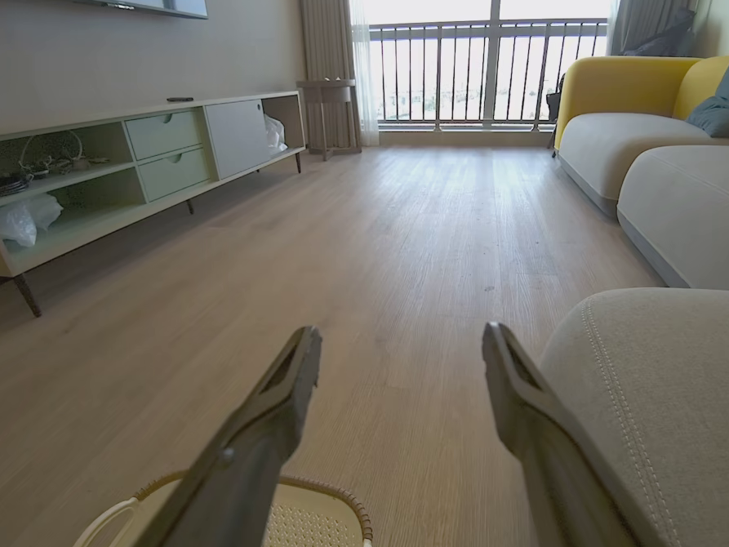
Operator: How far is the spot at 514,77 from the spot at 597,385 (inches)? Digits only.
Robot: 137.7
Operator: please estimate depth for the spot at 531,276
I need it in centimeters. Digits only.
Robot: 122.6
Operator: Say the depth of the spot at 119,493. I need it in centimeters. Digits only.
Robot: 67.1
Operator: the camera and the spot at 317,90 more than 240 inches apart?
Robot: No.
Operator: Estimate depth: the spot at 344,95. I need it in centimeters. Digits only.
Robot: 311.9
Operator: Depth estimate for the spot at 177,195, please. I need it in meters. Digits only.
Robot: 1.671
